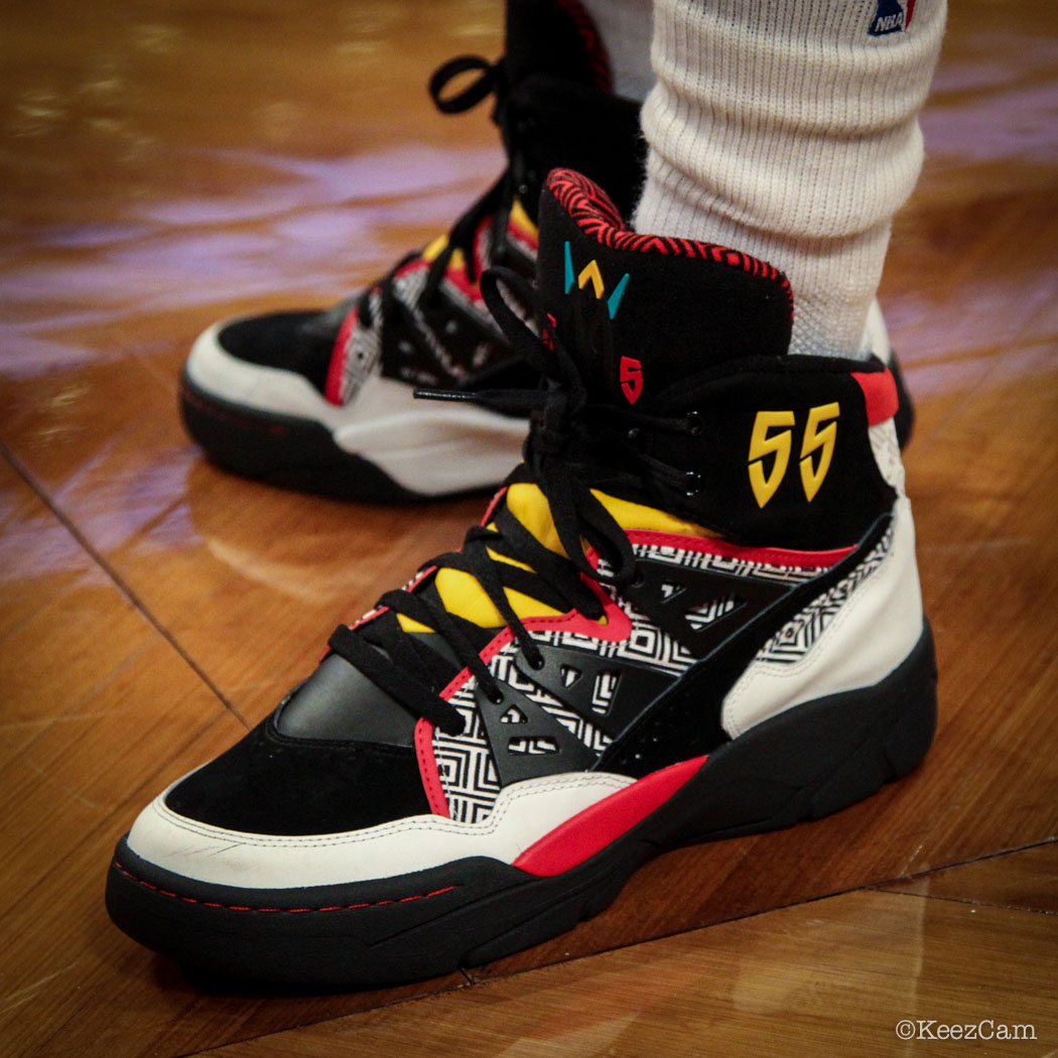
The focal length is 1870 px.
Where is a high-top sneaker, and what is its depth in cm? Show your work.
Position in the image: (576, 648)
Edge pixels: (215, 971), (875, 362)
Size in the image = sqrt((875 - 215)**2 + (971 - 362)**2) = 898 px
Actual size ~ 31.2 cm
Distance = focal length * actual size / size in the image = 1870 * 31.2 / 898 = 65.0 cm
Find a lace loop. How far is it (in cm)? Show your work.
Position in the image: (471, 89)
Edge pixels: (430, 98), (502, 65)
Size in the image = sqrt((502 - 430)**2 + (98 - 65)**2) = 79 px
Actual size ~ 3.9 cm
Distance = focal length * actual size / size in the image = 1870 * 3.9 / 79 = 92.3 cm
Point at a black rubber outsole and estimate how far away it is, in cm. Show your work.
Position in the image: (513, 898)
Edge pixels: (132, 936), (932, 734)
Size in the image = sqrt((932 - 132)**2 + (936 - 734)**2) = 825 px
Actual size ~ 28.2 cm
Distance = focal length * actual size / size in the image = 1870 * 28.2 / 825 = 63.9 cm
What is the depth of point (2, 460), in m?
0.944
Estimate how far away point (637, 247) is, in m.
0.614
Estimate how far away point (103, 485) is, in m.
0.927
